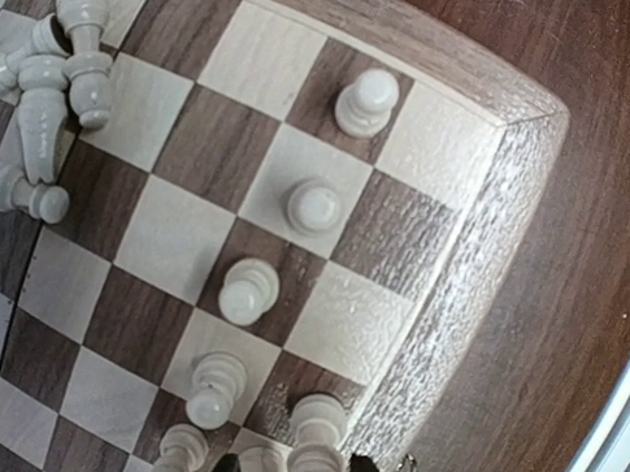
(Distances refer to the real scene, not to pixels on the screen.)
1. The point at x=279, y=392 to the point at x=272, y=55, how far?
Roughly 103 millimeters.
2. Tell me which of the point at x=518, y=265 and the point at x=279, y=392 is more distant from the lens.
The point at x=518, y=265.
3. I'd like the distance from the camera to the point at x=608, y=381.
Roughly 162 millimeters.
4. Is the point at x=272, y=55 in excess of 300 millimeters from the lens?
No.
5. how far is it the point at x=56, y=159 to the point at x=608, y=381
Roughly 235 millimeters.
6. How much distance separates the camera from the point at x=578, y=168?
Roughly 155 millimeters.
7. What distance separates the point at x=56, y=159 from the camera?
Roughly 114 millimeters.
